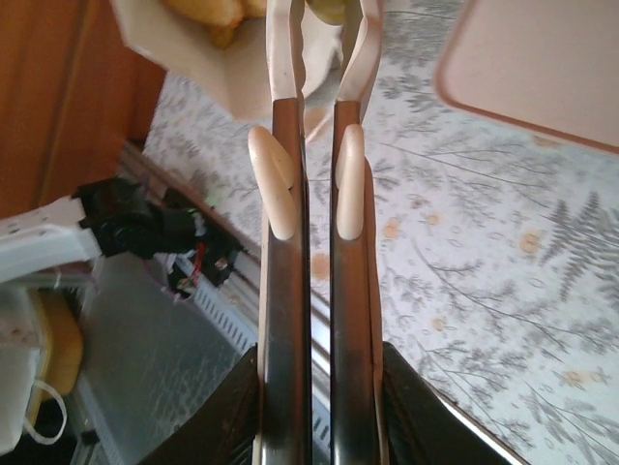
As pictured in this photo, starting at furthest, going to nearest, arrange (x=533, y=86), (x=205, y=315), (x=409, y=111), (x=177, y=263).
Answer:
(x=177, y=263) → (x=205, y=315) → (x=409, y=111) → (x=533, y=86)

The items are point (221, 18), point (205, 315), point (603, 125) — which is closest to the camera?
point (603, 125)

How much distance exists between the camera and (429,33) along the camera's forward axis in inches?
13.35

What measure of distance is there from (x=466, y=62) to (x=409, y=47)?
0.202ft

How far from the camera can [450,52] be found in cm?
32.3

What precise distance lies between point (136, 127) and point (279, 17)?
0.712 m

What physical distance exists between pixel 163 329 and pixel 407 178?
442 mm

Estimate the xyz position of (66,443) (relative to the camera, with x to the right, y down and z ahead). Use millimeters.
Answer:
(-469, 396, 714)

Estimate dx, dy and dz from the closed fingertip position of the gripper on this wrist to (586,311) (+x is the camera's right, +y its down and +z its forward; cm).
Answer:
(18.3, 1.9, 15.5)

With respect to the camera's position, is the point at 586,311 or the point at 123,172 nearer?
the point at 586,311

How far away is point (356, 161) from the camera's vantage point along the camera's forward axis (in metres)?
0.085

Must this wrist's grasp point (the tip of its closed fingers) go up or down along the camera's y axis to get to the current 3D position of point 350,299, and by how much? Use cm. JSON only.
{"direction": "up", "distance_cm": 1.8}

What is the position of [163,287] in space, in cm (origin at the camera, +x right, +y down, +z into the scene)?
(-23.1, 8.0, 59.1)

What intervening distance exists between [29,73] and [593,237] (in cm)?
75.3

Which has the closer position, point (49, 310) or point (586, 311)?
point (586, 311)

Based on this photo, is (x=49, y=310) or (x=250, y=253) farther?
(x=49, y=310)

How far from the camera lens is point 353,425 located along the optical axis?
76mm

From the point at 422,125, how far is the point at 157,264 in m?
0.464

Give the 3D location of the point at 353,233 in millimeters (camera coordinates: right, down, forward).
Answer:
(10, 0, 88)

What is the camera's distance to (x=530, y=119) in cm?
27.9

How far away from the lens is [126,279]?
26.48 inches

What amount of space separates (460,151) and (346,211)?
0.263 m

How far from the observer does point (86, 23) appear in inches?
23.44

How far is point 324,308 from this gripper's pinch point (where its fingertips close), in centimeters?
29.9

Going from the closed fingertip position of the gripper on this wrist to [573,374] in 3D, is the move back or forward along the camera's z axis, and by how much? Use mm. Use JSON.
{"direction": "forward", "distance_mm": 157}

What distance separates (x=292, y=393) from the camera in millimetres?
78

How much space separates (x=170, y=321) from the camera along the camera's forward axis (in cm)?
57.2
